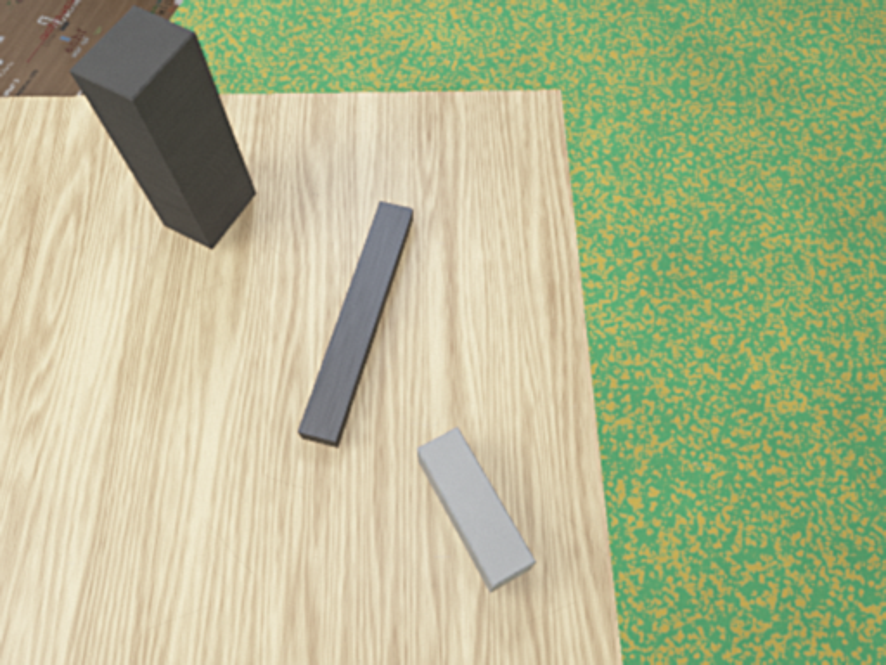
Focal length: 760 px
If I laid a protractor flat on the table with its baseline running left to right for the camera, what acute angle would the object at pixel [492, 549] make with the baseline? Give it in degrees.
61

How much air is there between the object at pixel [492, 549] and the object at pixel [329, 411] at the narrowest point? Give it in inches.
1.5

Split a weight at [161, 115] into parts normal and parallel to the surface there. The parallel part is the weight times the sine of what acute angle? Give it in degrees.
90

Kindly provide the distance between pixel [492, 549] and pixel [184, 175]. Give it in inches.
8.6

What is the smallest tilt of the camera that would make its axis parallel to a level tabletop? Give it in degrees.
65

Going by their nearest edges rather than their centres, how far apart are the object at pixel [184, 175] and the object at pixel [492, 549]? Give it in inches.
6.3

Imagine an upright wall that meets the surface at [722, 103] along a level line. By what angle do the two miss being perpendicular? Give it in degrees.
0

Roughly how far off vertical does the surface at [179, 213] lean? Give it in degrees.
0

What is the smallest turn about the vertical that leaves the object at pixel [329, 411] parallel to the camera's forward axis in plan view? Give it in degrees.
15

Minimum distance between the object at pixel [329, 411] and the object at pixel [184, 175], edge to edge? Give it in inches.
2.7

